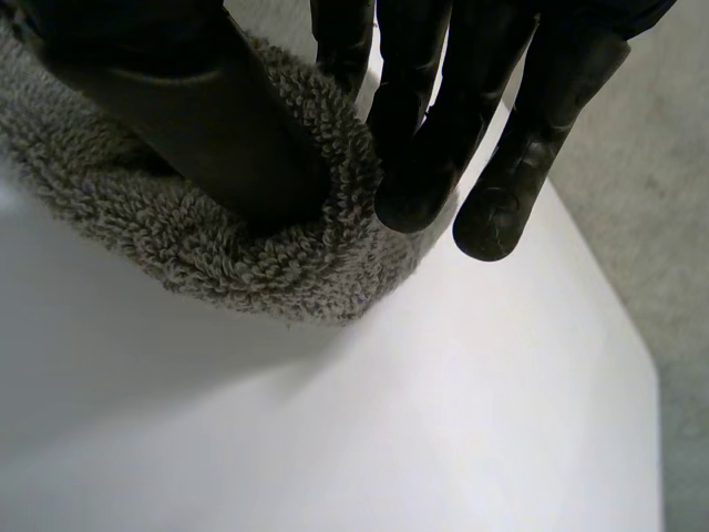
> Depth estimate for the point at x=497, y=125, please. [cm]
60.2 cm
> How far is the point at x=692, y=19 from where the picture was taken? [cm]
51.2 cm
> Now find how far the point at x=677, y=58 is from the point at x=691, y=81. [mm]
33 mm
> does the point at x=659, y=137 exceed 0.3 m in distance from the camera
Yes
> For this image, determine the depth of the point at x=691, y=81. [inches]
20.7 in
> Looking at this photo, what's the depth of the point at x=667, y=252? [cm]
58.2 cm
